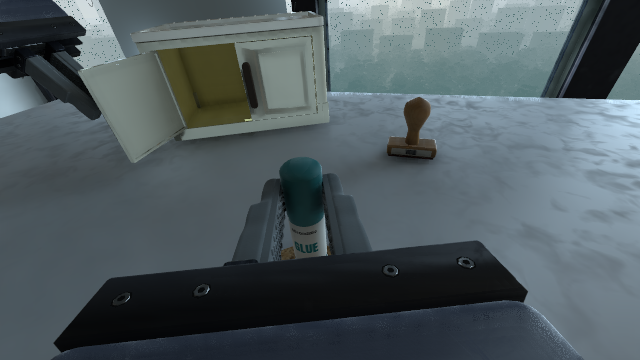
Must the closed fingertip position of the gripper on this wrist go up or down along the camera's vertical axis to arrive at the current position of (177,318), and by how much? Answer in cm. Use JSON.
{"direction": "down", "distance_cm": 2.7}

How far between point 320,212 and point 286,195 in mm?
25

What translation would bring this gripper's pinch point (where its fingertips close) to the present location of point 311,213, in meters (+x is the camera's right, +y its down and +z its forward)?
(0.005, 0.014, -0.008)

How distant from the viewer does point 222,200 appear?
29.7cm

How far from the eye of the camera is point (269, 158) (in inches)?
14.41

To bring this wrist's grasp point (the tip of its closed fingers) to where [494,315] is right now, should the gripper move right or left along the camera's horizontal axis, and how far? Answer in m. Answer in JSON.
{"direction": "right", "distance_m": 0.048}

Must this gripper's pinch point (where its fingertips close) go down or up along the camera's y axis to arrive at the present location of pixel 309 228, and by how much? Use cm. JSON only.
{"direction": "down", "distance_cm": 2.4}

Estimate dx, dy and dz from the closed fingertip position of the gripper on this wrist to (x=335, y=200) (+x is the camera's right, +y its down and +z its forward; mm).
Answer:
(18, 4, -36)

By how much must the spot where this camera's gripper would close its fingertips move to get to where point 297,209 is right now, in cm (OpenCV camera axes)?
(-0.3, 1.1, -1.1)

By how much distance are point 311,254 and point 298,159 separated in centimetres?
6.8

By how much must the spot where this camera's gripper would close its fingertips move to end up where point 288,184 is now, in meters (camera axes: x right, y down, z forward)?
(-0.007, -0.004, -0.020)

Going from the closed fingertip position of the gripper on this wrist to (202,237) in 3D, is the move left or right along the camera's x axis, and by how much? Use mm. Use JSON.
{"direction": "left", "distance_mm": 105}

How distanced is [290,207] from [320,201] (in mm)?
18

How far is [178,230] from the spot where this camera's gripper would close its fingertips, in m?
0.172

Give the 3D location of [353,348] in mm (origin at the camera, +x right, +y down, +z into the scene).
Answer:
(7, 33, 51)

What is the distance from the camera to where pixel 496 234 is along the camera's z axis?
0.232 meters

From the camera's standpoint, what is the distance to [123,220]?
0.918 ft

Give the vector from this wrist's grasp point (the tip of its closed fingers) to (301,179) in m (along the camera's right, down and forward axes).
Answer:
(0.001, -0.007, -0.023)

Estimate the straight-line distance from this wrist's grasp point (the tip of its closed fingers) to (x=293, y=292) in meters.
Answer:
0.101

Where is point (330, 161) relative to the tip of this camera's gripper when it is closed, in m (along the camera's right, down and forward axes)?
(0.025, -0.031, 0.186)
